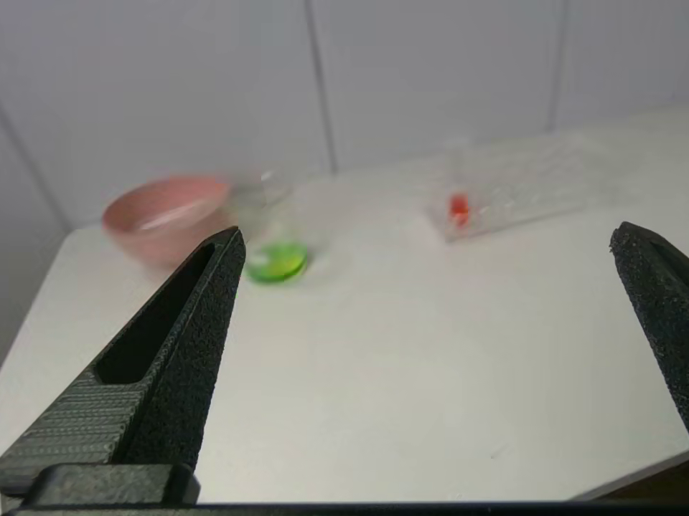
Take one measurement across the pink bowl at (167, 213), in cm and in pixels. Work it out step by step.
Actual size: about 14.8 cm
Edges: (123, 249), (217, 179)
Apparent size = sqrt((217 - 123)^2 + (249 - 179)^2) = 117 px
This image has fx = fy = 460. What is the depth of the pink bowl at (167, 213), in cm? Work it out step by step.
Depth = focal length * actual size / apparent size = 460 * 14.8 / 117 = 58.2 cm
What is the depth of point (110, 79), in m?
0.580
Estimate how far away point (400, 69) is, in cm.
68.2
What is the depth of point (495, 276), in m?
0.507
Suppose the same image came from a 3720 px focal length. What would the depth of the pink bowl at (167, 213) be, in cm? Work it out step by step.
Depth = focal length * actual size / apparent size = 3720 * 14.8 / 117 = 470.6 cm
